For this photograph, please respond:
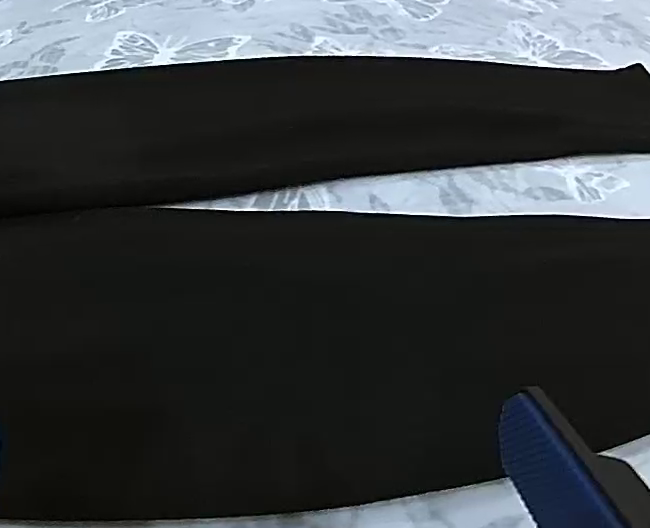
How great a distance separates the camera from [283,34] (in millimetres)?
519

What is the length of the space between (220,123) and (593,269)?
23.4cm

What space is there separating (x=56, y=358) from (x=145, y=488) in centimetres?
7.3

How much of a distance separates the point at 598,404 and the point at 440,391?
69mm

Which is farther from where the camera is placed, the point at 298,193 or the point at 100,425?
the point at 298,193

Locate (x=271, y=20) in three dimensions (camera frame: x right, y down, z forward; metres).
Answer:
(-0.046, -0.227, 0.542)

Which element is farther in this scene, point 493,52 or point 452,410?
point 493,52

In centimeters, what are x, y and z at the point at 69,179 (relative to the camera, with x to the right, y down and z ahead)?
(-14.0, -4.6, 31.6)

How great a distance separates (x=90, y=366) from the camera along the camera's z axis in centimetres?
23.8

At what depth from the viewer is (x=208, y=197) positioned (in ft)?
1.091

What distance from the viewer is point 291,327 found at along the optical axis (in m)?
0.261

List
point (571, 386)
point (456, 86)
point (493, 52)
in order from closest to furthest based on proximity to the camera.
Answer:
1. point (571, 386)
2. point (456, 86)
3. point (493, 52)

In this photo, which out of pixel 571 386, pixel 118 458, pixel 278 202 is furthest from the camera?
pixel 278 202

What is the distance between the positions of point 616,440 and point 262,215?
20.1 cm

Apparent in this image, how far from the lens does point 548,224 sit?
32.0cm

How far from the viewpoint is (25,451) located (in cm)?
20.8

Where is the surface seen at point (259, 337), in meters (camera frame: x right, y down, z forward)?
(-0.027, 0.031, 0.256)

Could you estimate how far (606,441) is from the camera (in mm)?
223

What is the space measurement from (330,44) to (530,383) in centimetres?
35.8

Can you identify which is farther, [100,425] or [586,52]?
[586,52]

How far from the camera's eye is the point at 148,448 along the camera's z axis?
0.215 m

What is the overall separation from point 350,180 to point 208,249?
0.101 meters

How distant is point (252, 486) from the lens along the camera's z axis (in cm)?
20.8
